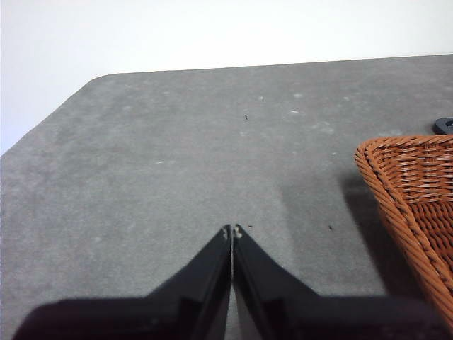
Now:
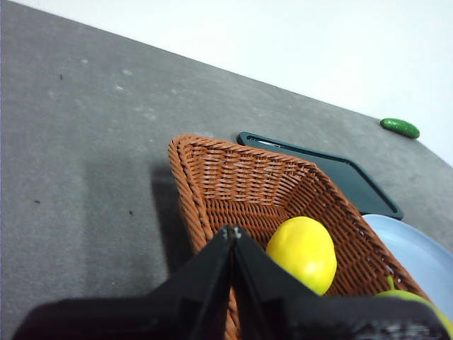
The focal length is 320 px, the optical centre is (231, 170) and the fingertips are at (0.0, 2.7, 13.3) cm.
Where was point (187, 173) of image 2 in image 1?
[382, 180]
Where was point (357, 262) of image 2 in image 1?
out of view
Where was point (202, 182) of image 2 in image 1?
[401, 186]
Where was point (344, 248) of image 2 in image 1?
out of view
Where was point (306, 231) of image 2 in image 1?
out of view
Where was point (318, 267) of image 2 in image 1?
out of view
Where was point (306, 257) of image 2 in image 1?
out of view
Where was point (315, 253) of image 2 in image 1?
out of view
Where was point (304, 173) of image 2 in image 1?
out of view
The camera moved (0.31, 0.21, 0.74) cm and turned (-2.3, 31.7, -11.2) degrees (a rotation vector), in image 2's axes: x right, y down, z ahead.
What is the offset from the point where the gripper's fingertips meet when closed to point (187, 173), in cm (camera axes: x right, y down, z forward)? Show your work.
Match in image 1: (382, 180)
Lens distortion: small
Without the rotation = (382, 180) rotated by (2.3, -31.7, 11.2) degrees = (193, 176)
Shift in x = 193 - 187 = 6 px, too small to triangulate
Estimated depth ~ 25.9 cm
Right of the camera = (x - centre x) * depth / focal length = (187 - 231) * 25.9 / 320 = -3.6 cm
Down from the camera = (y - centre y) * depth / focal length = (173 - 170) * 25.9 / 320 = 0.2 cm
From the fingertips = (right, down, depth) - fingertips = (-3.6, 0.2, 25.9) - (0.0, 2.7, 13.3) = (-3.6, -2.5, 12.6) cm
Would the fingertips close on that exact spot? no
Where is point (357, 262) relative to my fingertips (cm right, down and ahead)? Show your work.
Match in image 1: out of view, so can't triangulate
Estimated depth ~ 30.6 cm
Right of the camera ~ 11.9 cm
Down from the camera ~ 8.7 cm
From the fingertips = (right, down, depth) - fingertips = (11.9, 8.7, 30.6) - (0.0, 2.7, 13.3) = (11.9, 6.0, 17.3) cm
Would the fingertips close on that exact spot? no
